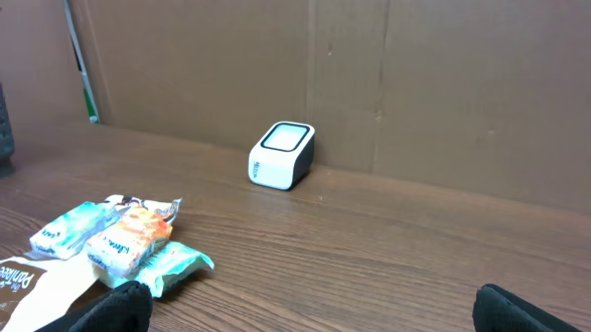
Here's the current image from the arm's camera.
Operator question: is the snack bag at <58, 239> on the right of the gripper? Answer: No
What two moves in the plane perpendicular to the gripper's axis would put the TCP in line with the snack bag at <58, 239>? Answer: You'd move 0.273 m left and 0.126 m down.
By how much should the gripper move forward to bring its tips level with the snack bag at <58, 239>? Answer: 0.207 m or so.
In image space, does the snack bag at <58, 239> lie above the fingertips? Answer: Yes.
